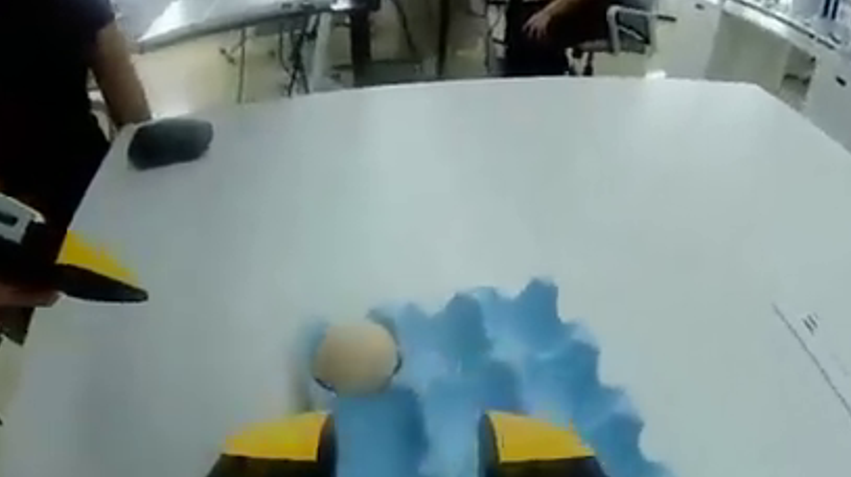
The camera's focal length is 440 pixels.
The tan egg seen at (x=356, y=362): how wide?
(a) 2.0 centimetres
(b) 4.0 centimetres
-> (b)
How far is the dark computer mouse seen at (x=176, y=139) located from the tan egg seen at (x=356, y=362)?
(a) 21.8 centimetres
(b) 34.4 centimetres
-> (b)
